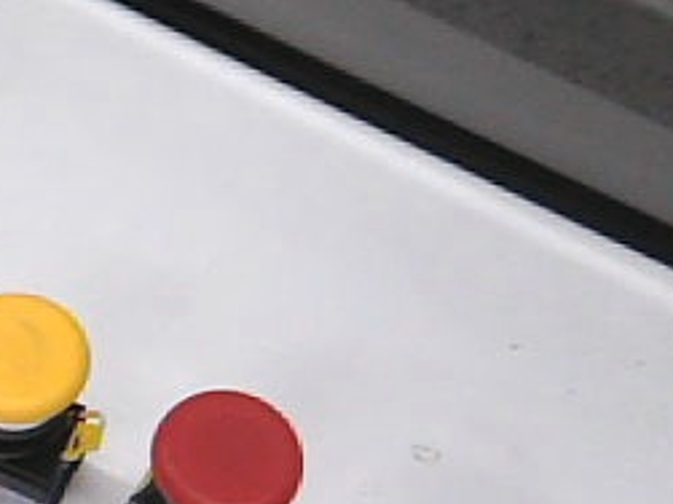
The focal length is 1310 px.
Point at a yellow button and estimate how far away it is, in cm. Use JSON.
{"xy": [14, 355], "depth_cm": 33.2}
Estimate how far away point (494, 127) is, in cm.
47.1
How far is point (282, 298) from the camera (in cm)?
44.2
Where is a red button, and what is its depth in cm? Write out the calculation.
Position in the image: (229, 459)
Opposite edges: (151, 459), (301, 459)
Apparent size = 301 - 151 = 150 px
Actual size: about 3.7 cm
Depth = focal length * actual size / apparent size = 1310 * 3.7 / 150 = 32.3 cm
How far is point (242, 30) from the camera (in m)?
0.50
